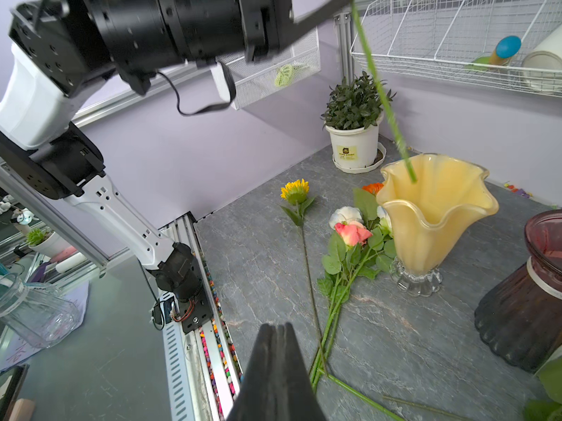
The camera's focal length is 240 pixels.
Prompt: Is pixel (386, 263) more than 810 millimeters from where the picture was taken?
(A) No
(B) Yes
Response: A

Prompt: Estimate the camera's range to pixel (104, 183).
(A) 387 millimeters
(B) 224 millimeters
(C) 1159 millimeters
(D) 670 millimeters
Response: A

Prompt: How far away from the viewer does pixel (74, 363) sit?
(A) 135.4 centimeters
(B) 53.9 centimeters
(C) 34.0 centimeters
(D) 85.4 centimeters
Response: B

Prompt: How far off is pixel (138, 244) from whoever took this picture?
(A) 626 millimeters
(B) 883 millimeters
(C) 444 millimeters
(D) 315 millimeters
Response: C

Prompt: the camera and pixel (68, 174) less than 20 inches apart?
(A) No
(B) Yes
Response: B

